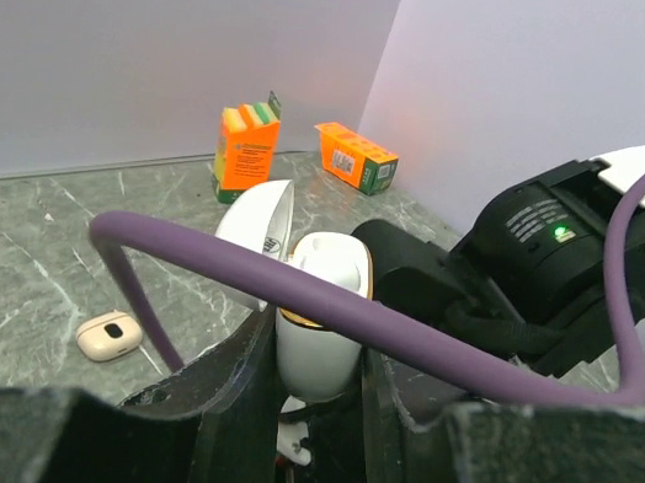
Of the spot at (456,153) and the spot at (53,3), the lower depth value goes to the spot at (53,3).
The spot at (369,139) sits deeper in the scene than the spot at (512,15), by 27.5 centimetres.
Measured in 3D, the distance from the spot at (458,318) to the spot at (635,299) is 7.8 centimetres.
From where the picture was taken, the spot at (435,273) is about 20.3 centimetres away.
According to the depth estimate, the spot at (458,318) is 21.1 centimetres from the camera.
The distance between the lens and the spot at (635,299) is 20.3 centimetres.
